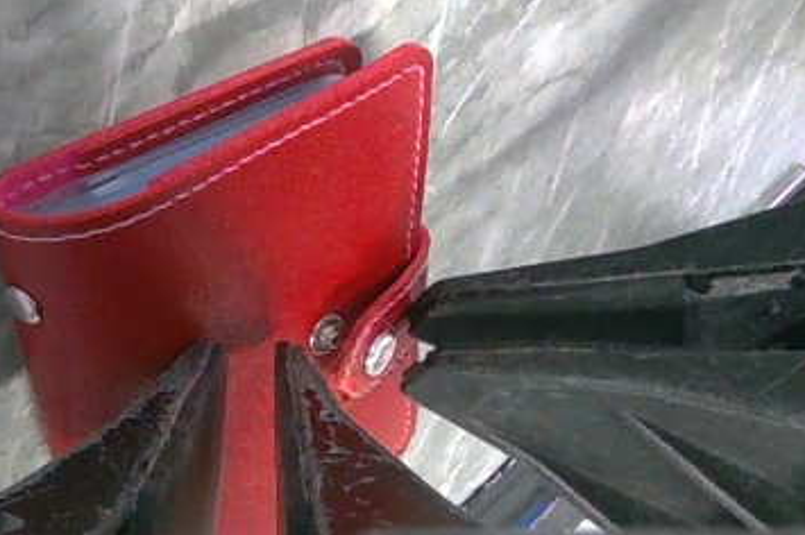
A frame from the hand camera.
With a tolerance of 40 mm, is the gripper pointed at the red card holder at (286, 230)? yes
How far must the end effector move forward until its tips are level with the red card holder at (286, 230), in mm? 13
